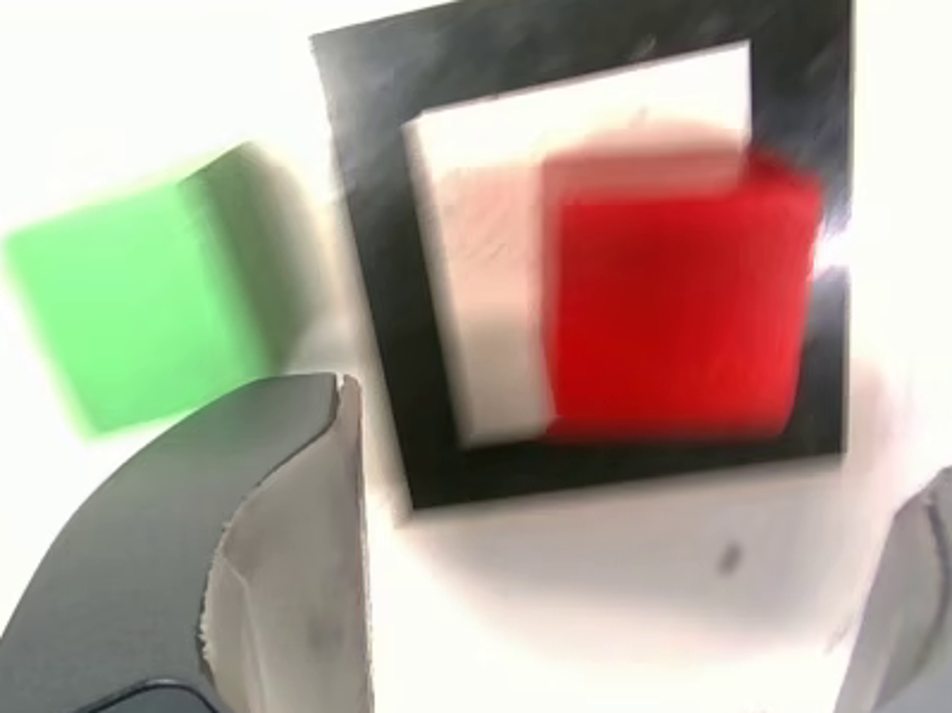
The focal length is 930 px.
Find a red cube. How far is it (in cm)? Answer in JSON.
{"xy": [676, 256], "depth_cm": 14.7}
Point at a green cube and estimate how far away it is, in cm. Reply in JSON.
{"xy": [161, 294], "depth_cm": 16.1}
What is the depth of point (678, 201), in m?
0.142
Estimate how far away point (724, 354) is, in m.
0.154
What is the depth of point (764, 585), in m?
0.220
